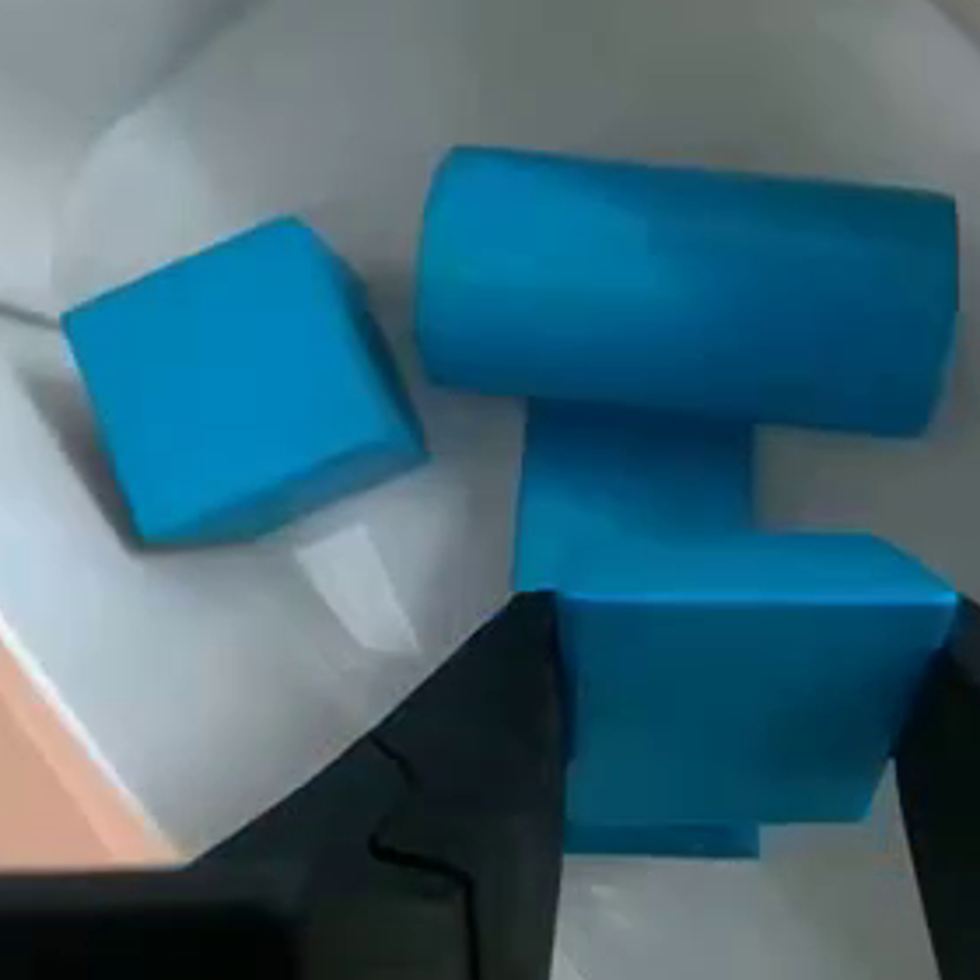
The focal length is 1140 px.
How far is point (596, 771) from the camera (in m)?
0.10
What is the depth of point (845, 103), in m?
0.15
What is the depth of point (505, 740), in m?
0.08
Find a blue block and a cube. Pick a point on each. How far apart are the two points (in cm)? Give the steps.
Blue block: pixel (719, 295), depth ≈ 12.9 cm
Cube: pixel (750, 642), depth ≈ 9.4 cm
Difference across the image ≈ 3.3 cm
Depth difference = 12.9 − 9.4 = 3.5 cm
Total distance = √(difference across the image² + depth difference²) = √(3.3² + 3.5²) = 4.8 cm
